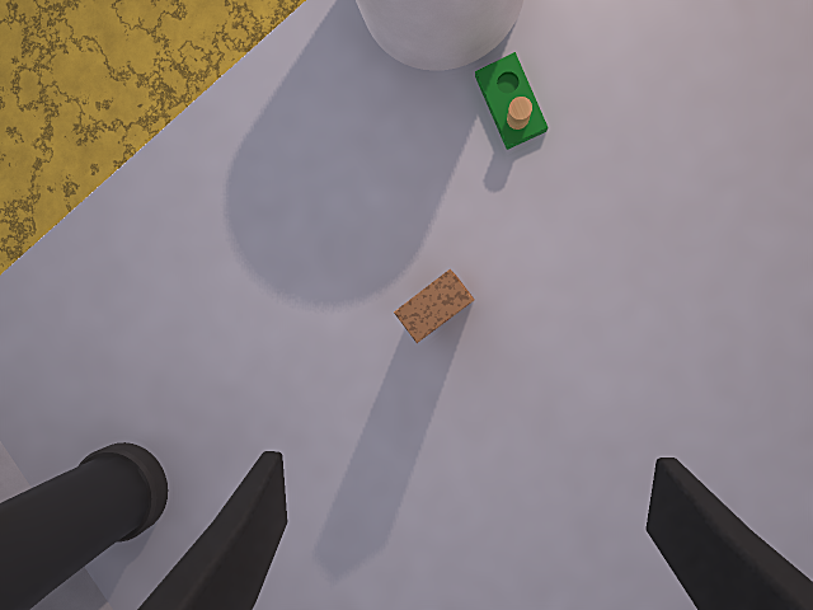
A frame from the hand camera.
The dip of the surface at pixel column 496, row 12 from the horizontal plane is 89°.
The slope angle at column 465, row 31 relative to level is 89°.
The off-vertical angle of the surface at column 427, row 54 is 1°.
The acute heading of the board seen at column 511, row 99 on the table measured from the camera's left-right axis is 67°.
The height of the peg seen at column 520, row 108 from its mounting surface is 2 cm.
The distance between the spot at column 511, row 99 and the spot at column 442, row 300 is 20 cm.
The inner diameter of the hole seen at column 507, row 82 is 2 cm.
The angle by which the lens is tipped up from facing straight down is 8°.
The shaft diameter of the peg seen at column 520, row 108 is 2 cm.
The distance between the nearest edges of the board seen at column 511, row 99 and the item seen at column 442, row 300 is 12 cm.
